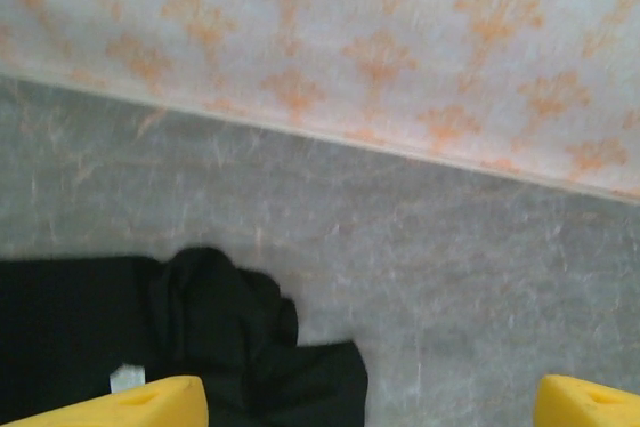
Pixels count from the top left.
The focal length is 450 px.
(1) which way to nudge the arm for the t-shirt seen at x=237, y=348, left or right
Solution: left
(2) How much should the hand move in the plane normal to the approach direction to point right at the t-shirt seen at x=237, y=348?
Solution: left: 3.7 in / down: 5.5 in
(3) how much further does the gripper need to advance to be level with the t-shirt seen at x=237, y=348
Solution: 7.0 in
